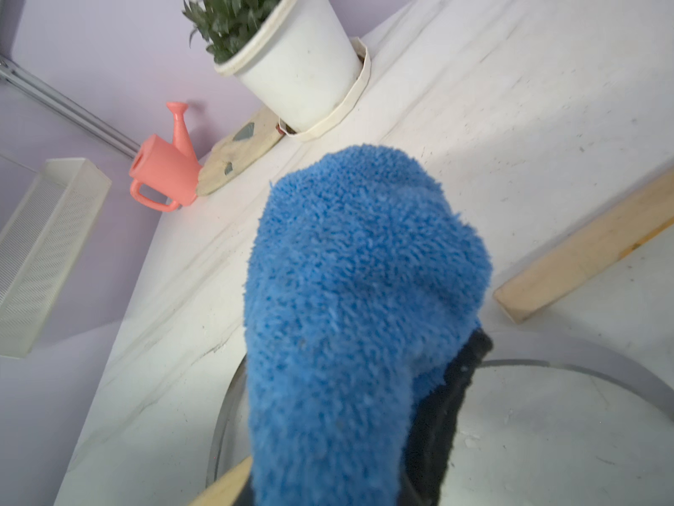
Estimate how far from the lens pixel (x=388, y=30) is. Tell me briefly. Depth: 0.409 m.
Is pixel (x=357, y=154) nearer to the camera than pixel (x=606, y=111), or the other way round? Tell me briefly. Pixel (x=357, y=154) is in front.
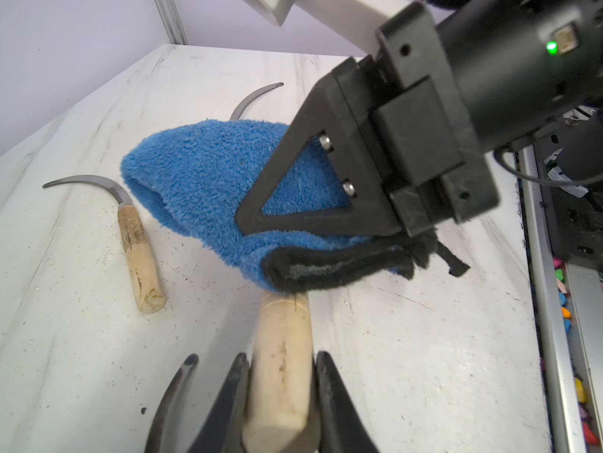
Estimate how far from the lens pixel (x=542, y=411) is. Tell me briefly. Depth: 0.176 m.
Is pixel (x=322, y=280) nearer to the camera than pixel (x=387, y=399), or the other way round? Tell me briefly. Pixel (x=322, y=280) is in front.
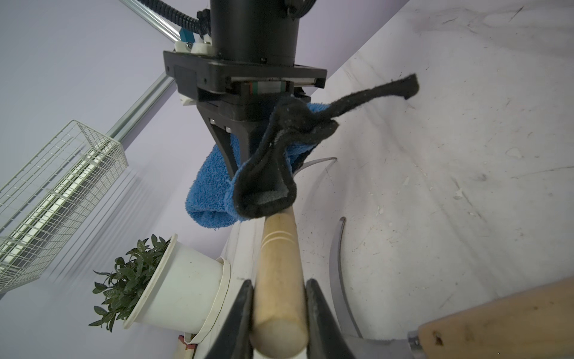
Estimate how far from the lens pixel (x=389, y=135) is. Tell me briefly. Depth: 0.251 m.
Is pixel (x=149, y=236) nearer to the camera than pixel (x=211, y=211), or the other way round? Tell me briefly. Pixel (x=211, y=211) is in front.
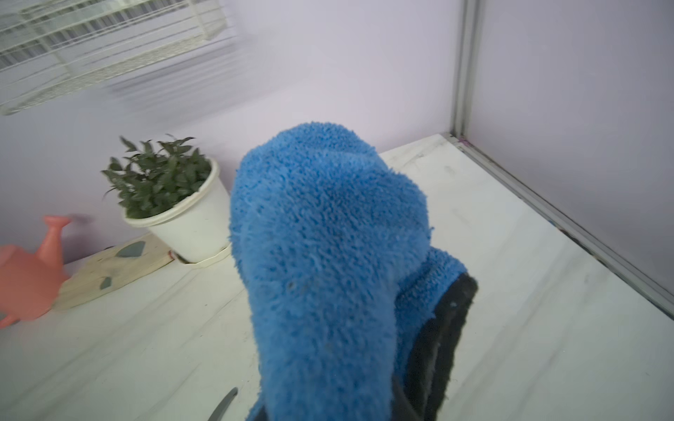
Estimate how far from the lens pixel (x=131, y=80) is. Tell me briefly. Depth: 0.423 m.
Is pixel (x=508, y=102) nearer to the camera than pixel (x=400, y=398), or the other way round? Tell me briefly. Pixel (x=400, y=398) is in front.
